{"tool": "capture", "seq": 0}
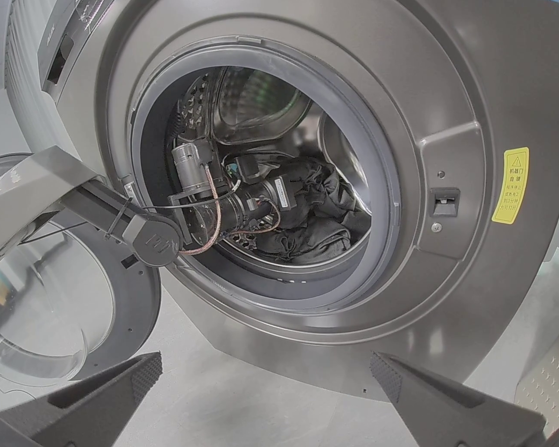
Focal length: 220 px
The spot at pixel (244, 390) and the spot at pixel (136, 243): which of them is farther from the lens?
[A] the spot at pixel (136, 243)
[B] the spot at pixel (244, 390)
B
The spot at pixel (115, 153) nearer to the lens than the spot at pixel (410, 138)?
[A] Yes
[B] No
B
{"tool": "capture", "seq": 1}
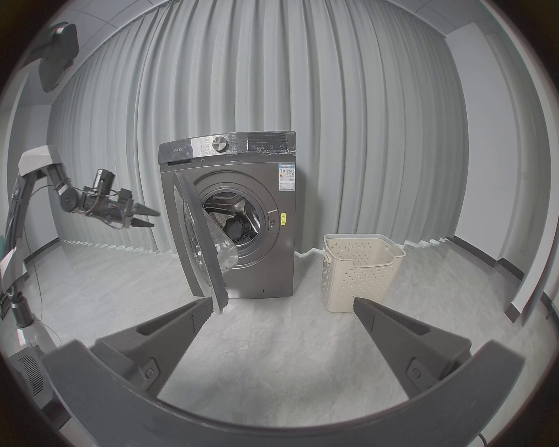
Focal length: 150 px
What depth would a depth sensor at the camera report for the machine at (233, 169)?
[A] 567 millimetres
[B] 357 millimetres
A
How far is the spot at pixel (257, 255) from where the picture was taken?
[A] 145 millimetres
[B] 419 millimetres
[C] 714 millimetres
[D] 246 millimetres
C
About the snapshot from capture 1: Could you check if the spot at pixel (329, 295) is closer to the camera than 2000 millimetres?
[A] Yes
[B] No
A
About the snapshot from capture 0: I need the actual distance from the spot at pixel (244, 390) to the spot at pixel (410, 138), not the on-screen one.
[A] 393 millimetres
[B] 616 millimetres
B
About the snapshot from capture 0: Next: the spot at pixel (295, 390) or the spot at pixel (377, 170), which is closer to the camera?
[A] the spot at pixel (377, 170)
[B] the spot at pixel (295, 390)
A
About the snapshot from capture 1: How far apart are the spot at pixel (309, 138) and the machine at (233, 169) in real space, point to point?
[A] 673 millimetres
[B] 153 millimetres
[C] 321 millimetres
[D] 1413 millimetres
A
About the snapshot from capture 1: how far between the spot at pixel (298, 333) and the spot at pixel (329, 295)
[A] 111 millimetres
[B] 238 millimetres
B
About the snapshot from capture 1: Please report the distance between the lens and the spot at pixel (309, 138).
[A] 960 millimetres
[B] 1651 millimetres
A
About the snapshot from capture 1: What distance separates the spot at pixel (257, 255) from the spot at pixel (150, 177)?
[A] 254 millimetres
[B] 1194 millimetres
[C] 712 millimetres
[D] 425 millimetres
B
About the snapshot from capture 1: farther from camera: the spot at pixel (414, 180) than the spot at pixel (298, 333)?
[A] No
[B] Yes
B
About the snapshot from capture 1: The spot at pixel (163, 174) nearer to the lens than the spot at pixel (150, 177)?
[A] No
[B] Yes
B
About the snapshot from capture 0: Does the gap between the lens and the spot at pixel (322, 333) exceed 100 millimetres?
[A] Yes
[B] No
A
